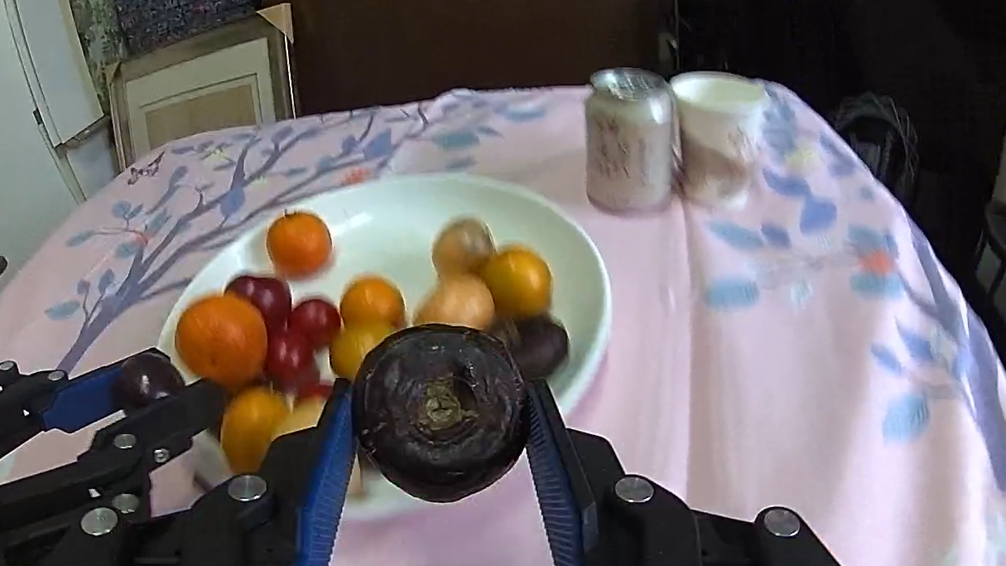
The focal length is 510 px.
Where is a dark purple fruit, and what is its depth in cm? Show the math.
Pixel: (437, 395)
Opposite edges: (431, 326), (448, 501)
Size in pixels = sqrt((448 - 431)^2 + (501 - 326)^2) = 176 px
Actual size ≈ 4.1 cm
Depth = focal length * actual size / size in pixels = 510 * 4.1 / 176 = 11.9 cm
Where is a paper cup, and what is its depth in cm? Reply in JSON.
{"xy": [722, 111], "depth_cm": 28.9}
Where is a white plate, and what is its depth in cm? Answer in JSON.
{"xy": [387, 224], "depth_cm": 36.6}
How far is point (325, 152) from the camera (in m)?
0.506
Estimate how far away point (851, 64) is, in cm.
75.5
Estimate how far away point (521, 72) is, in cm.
105.1
